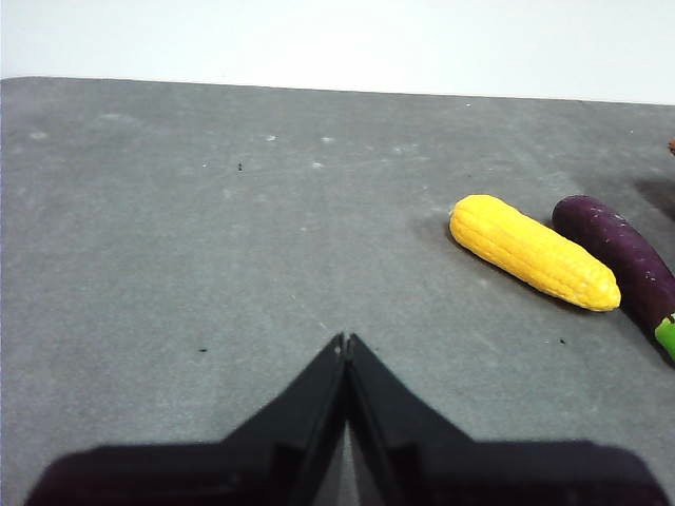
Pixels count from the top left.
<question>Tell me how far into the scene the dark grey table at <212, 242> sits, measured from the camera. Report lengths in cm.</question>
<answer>36.3 centimeters</answer>
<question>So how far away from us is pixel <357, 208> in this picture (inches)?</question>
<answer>16.7 inches</answer>
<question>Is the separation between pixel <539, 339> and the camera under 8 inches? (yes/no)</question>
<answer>no</answer>
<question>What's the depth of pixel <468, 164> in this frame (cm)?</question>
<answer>52.0 centimeters</answer>
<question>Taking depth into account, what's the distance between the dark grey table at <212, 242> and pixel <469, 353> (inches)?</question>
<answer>8.0 inches</answer>
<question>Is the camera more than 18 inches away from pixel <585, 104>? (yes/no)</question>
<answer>yes</answer>
